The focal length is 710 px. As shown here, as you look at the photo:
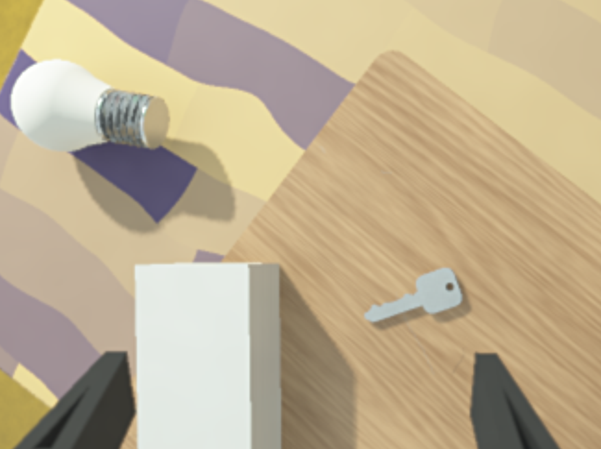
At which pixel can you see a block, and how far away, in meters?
(209, 412), 0.318 meters

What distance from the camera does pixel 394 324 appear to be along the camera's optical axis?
33.3 cm

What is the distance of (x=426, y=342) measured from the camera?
1.075ft

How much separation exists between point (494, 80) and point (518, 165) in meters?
0.041

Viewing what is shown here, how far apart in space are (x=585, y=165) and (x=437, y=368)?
4.46 inches

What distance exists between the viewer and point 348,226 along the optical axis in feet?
1.120

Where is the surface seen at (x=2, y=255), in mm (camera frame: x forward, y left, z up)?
(403, 164, -18)

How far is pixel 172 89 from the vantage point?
37.4 cm

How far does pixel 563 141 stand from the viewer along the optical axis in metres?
0.313

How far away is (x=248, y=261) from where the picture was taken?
14.05 inches

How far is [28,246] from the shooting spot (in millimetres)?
398

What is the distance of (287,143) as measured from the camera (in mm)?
354

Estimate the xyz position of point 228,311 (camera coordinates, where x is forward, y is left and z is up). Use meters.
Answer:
(0.316, 0.032, -0.039)

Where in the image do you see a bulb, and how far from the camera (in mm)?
(84, 109), 347 mm

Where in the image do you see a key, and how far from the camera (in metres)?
[426,296], 0.325 metres
